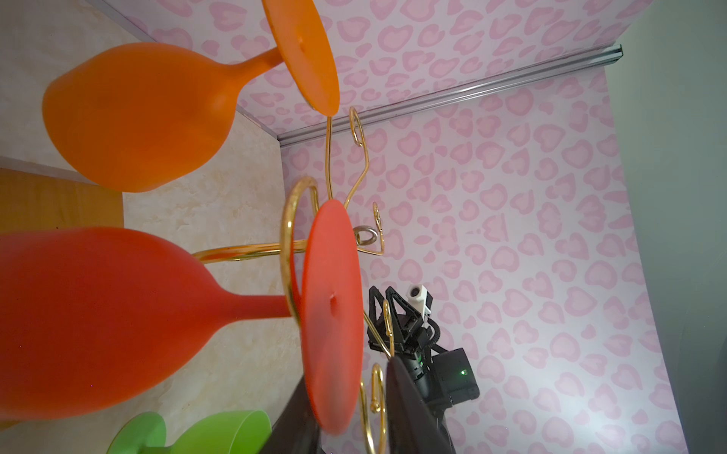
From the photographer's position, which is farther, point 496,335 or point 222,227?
point 496,335

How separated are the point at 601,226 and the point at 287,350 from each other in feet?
2.934

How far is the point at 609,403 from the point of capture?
64.9 cm

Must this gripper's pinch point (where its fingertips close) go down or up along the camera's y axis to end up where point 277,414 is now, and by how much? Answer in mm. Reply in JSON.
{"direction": "down", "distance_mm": 367}

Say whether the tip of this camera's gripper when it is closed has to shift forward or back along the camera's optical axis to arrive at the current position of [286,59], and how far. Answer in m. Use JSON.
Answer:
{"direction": "forward", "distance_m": 0.018}

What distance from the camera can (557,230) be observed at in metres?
0.695

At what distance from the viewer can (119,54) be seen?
0.488ft

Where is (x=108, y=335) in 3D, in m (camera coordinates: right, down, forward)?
(-0.092, 0.038, 0.096)

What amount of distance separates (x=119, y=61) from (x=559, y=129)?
903mm

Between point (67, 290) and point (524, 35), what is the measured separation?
0.822 m

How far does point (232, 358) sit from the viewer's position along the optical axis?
1.622ft

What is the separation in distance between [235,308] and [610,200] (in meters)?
0.925

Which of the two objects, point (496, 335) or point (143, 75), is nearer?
point (143, 75)

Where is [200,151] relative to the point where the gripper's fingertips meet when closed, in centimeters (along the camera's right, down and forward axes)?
(-10.5, -10.0, 8.2)

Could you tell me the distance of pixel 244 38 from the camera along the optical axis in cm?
47.5

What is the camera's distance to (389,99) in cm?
74.2

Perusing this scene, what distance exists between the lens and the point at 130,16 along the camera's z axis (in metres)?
0.401

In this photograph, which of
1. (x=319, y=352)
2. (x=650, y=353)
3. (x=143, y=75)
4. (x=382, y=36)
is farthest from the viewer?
(x=650, y=353)

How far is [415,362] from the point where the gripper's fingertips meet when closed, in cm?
38.4

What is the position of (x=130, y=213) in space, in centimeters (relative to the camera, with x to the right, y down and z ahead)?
(-30.9, -1.8, 35.2)

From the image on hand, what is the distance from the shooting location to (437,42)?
1.841ft

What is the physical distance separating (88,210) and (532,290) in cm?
91.7

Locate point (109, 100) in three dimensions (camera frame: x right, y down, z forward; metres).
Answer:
(-0.141, -0.068, 0.146)

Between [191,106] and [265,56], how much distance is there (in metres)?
0.052

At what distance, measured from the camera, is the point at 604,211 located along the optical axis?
672 mm

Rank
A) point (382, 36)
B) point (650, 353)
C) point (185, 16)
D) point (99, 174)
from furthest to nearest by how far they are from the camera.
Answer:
point (650, 353)
point (382, 36)
point (185, 16)
point (99, 174)

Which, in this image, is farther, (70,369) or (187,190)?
(187,190)
